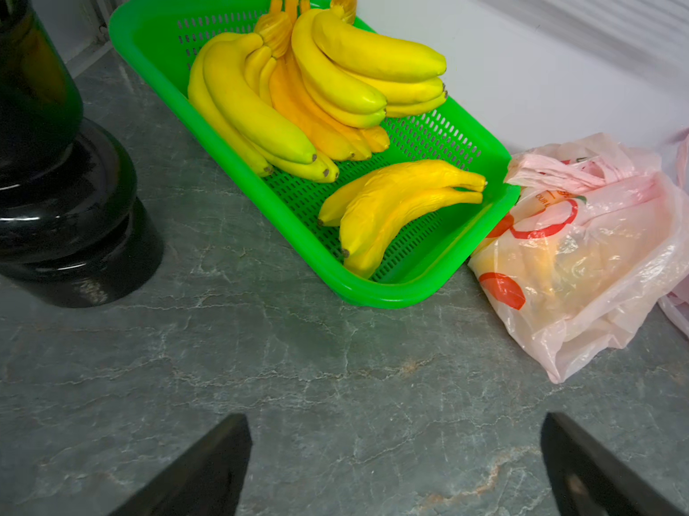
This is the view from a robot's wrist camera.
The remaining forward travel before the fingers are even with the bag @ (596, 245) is 206 mm.
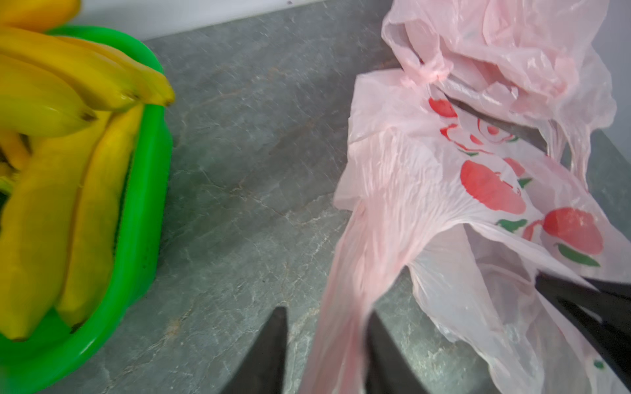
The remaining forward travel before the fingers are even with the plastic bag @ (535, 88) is 234 mm.
